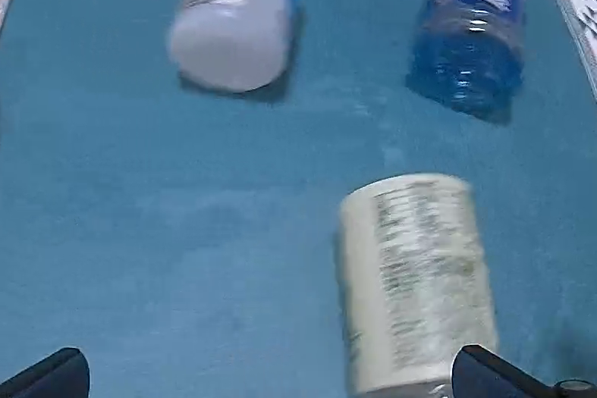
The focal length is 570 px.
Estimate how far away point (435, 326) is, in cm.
19.8
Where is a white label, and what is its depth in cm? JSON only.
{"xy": [414, 271], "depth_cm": 20.6}
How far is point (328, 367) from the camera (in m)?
0.249
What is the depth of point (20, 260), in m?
0.256
